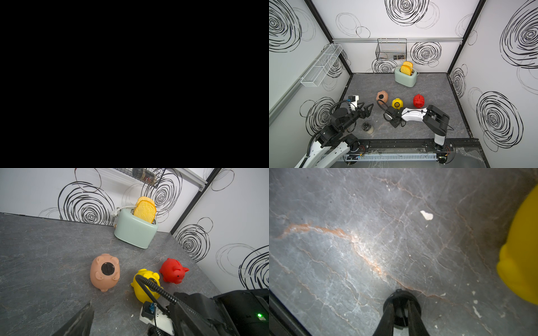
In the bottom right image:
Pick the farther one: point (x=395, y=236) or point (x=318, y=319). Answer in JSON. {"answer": "point (x=318, y=319)"}
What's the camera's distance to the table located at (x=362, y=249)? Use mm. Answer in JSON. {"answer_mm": 92}
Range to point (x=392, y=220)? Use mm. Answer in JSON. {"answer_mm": 86}
